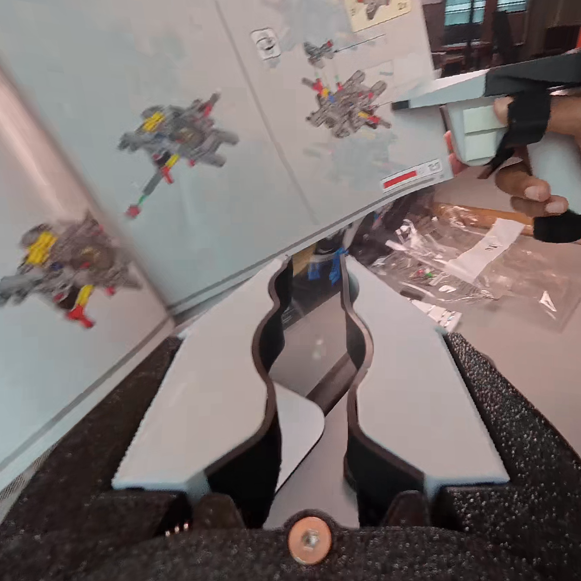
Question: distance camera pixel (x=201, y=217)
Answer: That's 233 millimeters.

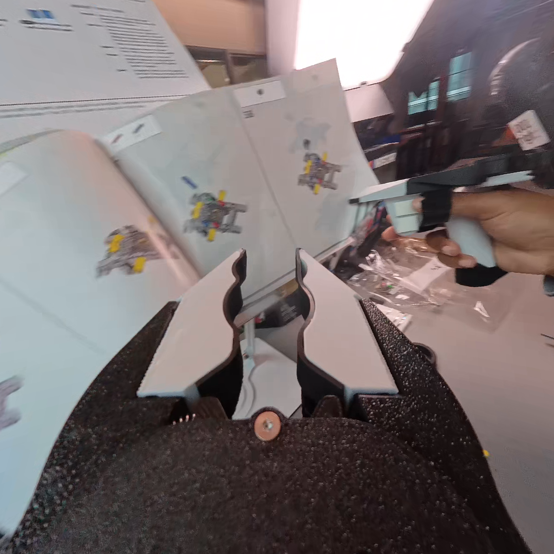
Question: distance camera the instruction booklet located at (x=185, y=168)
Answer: That's 222 millimeters.

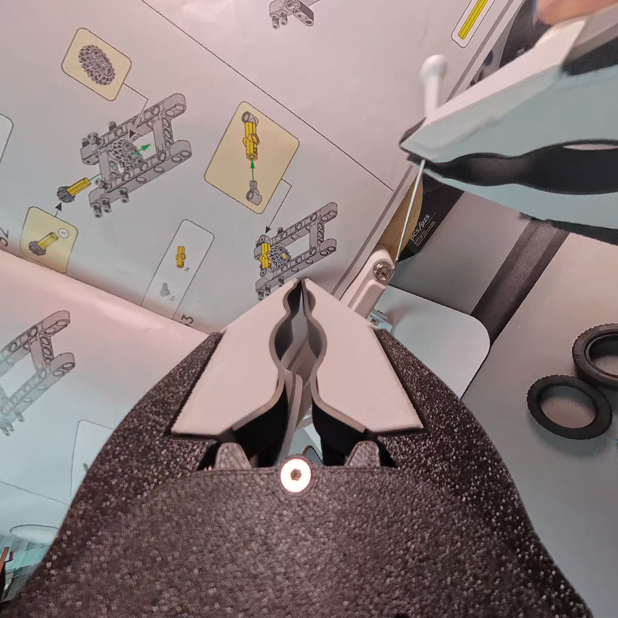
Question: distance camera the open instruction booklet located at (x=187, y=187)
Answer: That's 125 millimeters.

